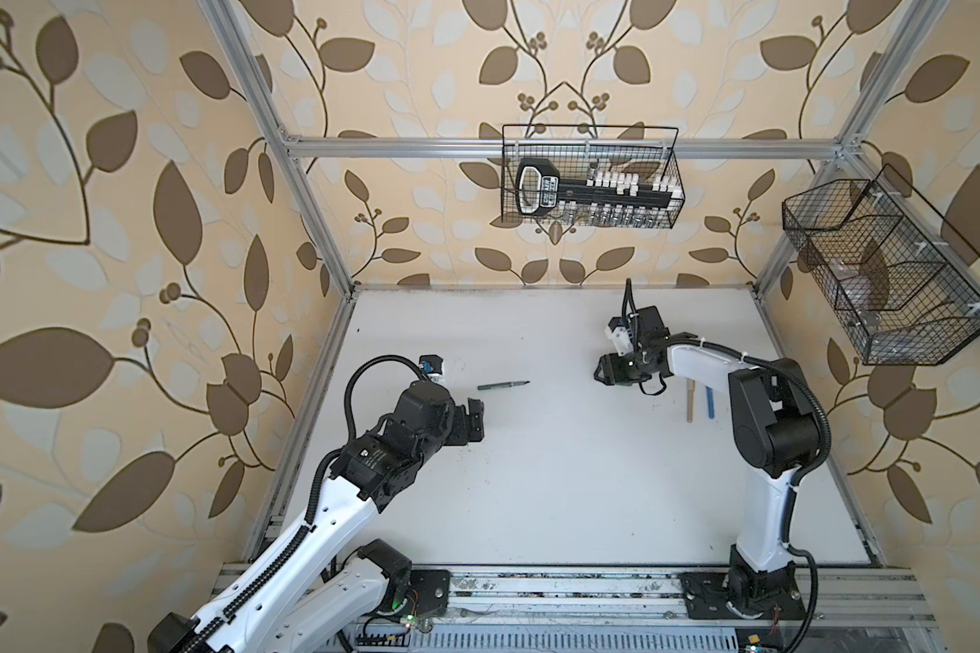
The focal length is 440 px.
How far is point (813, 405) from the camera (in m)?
0.497
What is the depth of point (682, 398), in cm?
99.5
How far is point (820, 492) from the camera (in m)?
0.868
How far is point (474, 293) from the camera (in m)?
1.221
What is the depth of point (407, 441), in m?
0.562
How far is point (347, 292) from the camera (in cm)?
125.0
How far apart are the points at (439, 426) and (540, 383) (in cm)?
45.7
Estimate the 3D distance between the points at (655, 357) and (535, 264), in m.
0.525
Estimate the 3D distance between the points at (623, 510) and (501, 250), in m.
0.701
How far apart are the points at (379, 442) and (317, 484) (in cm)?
9.8
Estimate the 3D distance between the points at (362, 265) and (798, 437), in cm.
109.4
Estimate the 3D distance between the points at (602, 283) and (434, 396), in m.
0.799
